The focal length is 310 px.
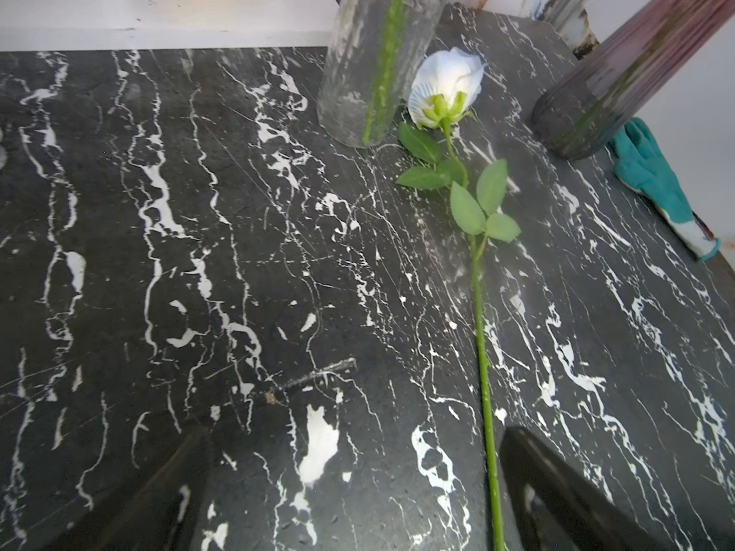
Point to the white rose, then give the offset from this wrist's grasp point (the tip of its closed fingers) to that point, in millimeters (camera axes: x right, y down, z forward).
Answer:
(479,306), offset (101, -23, 181)

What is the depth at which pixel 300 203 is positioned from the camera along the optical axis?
259mm

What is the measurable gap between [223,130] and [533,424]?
346mm

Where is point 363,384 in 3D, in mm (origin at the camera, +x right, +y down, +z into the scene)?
(-3, 72, 222)

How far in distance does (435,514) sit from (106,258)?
266 mm

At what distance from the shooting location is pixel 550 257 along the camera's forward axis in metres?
0.340

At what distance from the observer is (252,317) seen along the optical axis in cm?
21.3

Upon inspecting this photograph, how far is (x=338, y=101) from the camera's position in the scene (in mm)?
272

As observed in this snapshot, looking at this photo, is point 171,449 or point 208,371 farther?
point 208,371

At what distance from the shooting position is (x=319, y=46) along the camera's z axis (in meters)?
0.344

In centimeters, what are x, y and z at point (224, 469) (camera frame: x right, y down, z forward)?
(-8.2, 10.4, 17.7)

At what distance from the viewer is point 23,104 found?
0.211 meters

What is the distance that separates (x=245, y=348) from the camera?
0.204m

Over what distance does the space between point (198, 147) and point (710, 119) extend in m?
0.760

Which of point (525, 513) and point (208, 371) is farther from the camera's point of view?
point (208, 371)

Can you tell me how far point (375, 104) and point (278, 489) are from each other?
11.00 inches

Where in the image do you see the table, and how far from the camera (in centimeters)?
(118,239), 20.1 centimeters

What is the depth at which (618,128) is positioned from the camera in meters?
0.389

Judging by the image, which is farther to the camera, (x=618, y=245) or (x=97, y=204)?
(x=618, y=245)
